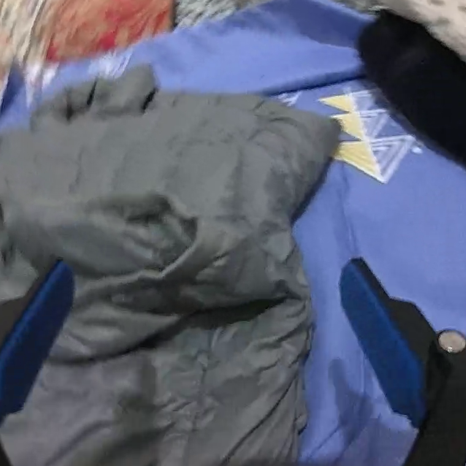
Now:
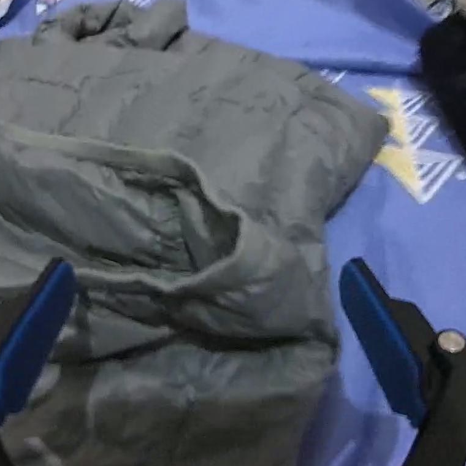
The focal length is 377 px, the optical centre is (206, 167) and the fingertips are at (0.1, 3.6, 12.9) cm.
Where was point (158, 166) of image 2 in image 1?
[144, 201]
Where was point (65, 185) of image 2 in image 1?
[81, 232]
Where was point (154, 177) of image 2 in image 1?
[144, 209]
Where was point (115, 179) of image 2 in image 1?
[118, 219]
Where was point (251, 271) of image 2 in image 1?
[213, 251]
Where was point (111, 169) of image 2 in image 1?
[114, 212]
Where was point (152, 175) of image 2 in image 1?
[142, 208]
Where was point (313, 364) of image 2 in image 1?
[290, 317]
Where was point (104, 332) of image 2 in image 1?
[130, 327]
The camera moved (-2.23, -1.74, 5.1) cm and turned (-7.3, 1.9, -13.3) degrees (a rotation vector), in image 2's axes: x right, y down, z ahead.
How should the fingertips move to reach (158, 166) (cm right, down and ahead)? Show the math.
Same point in image 1: (144, 201)
Lens distortion: small
Without the rotation = (144, 201) rotated by (7.3, -1.9, 13.3) degrees = (131, 137)
Parallax in y = 137 - 166 = -29 px
Pixels from centre = 137 - 167 = -30 px
Depth = (focal length × move down - pixels from centre × move ahead) / parallax = (377 × (-1.74) - (-30) × 5.1) / (-29) = (-655.98 - (-153)) / (-29) = -502.98 / (-29) = 17.3 cm
Right of the camera = (x - centre x) × depth / focal length = (158 - 206) × 17.3 / 377 = -2.2 cm
Down from the camera = (y - centre y) × depth / focal length = (166 - 167) × 17.3 / 377 = 0.0 cm
Offset = (right, down, depth) - fingertips = (-2.2, 0.0, 17.3) - (0.1, 3.6, 12.9) = (-2.3, -3.6, 4.4) cm
Between the fingers? no
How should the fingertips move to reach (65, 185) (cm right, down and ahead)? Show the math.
Same point in image 1: (81, 232)
Lens distortion: small
Without the rotation = (81, 232) rotated by (7.3, -1.9, 13.3) degrees = (62, 152)
Parallax in y = 152 - 185 = -33 px
Pixels from centre = 152 - 167 = -15 px
Depth = (focal length × move down - pixels from centre × move ahead) / parallax = (377 × (-1.74) - (-15) × 5.1) / (-33) = (-655.98 - (-76.5)) / (-33) = -579.48 / (-33) = 17.6 cm
Right of the camera ≈ -6.9 cm
Down from the camera ≈ 0.9 cm
Offset = (right, down, depth) - fingertips = (-6.9, 0.9, 17.6) - (0.1, 3.6, 12.9) = (-7.0, -2.7, 4.7) cm
Between the fingers? no
